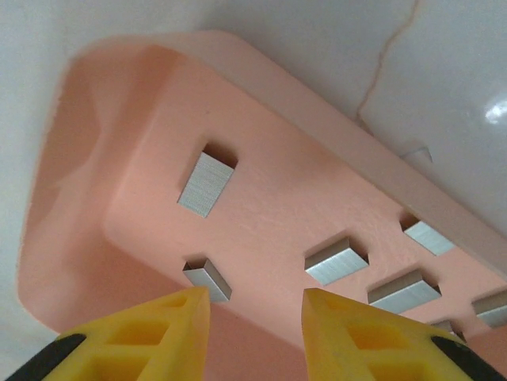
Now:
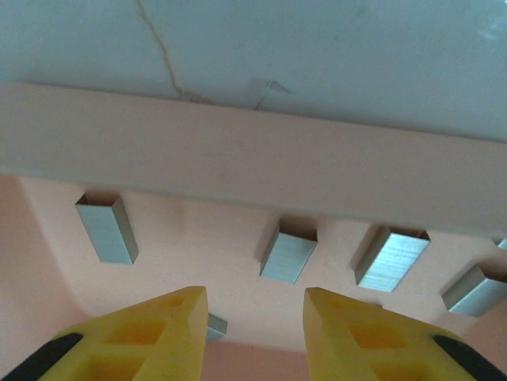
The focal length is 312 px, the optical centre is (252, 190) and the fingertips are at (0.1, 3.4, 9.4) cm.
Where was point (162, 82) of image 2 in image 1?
[351, 103]
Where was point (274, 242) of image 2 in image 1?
[338, 252]
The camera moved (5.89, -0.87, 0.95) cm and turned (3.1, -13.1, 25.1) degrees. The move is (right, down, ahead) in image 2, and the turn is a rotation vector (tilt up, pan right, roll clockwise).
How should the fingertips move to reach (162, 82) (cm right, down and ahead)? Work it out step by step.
Same point in image 1: (351, 103)
Lens distortion: small
With the camera's turn undone = (351, 103) rotated by (-3.1, 13.1, -25.1) degrees = (384, 62)
Disparity in x = 384 - 162 = 222 px
Pixels from centre = 384 - 252 = 132 px
Depth = (focal length * move right - pixels from centre * move ahead) / disparity = (312 * 5.89 - 132 * 0.95) / 222 = (1837.68 - 125.4) / 222 = 1712.28 / 222 = 7.7 cm
Right of the camera = (x - centre x) * depth / focal length = (162 - 252) * 7.7 / 312 = -2.2 cm
Down from the camera = (y - centre y) * depth / focal length = (82 - 190) * 7.7 / 312 = -2.7 cm
From the fingertips = (right, down, depth) - fingertips = (-2.2, -2.7, 7.7) - (0.1, 3.4, 9.4) = (-2.3, -6.1, -1.7) cm
If I closed now, would that point be between the fingertips? no
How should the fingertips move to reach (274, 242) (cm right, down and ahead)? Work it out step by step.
Same point in image 1: (338, 252)
Lens distortion: small
With the camera's turn undone = (338, 252) rotated by (-3.1, 13.1, -25.1) degrees = (446, 213)
Disparity in x = 446 - 274 = 172 px
Pixels from centre = 446 - 252 = 194 px
Depth = (focal length * move right - pixels from centre * move ahead) / disparity = (312 * 5.89 - 194 * 0.95) / 172 = (1837.68 - 184.3) / 172 = 1653.38 / 172 = 9.6 cm
Right of the camera = (x - centre x) * depth / focal length = (274 - 252) * 9.6 / 312 = 0.7 cm
Down from the camera = (y - centre y) * depth / focal length = (242 - 190) * 9.6 / 312 = 1.6 cm
From the fingertips = (right, down, depth) - fingertips = (0.7, 1.6, 9.6) - (0.1, 3.4, 9.4) = (0.6, -1.8, 0.2) cm
If I closed now, would that point be between the fingertips? maybe
